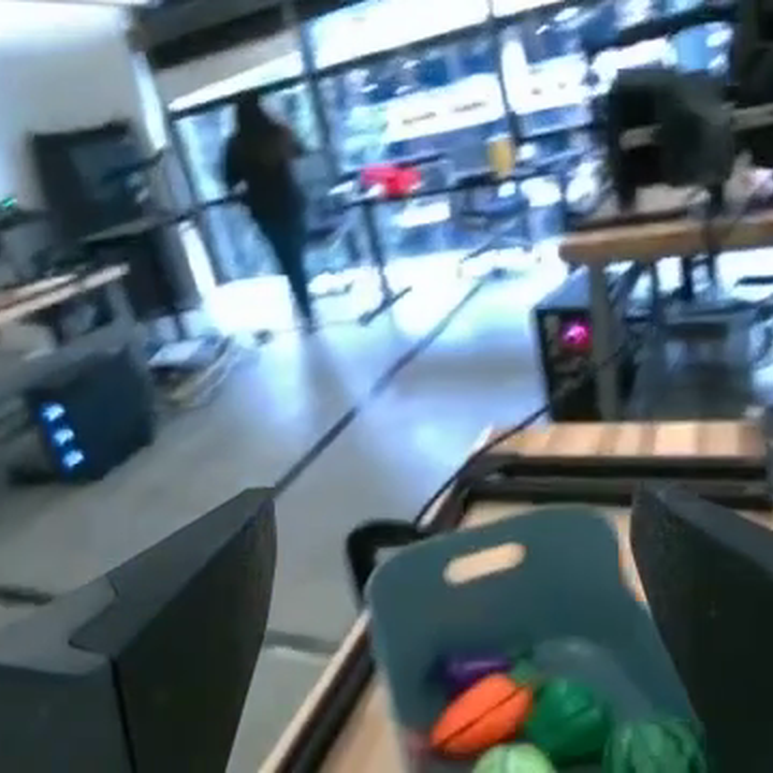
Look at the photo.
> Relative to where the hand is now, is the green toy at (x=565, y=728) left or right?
right
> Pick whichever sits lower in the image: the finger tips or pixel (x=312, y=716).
pixel (x=312, y=716)
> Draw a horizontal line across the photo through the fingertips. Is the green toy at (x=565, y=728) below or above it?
below
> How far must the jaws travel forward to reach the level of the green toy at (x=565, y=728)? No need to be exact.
about 25 centimetres
